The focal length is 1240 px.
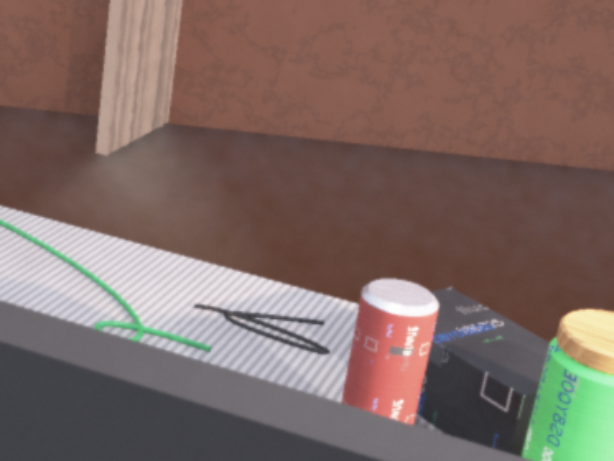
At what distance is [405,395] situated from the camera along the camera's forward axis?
0.86m

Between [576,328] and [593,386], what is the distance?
0.04 meters

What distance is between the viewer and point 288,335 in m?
1.07

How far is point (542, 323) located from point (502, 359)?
1885 millimetres

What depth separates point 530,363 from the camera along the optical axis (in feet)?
3.09

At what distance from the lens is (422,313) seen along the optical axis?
2.739ft

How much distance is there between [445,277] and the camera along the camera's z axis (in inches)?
116.18

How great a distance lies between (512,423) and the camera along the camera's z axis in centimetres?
90.1

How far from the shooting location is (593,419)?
0.80 m

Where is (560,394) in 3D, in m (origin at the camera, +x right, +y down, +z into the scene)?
(0.163, 0.106, 0.815)

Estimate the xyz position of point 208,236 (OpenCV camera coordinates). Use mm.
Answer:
(-237, 14, 2964)

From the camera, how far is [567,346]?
0.81 meters

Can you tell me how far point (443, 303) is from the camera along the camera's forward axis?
1.02 m

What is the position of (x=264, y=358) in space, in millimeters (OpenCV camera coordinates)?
(-35, 106, 1026)
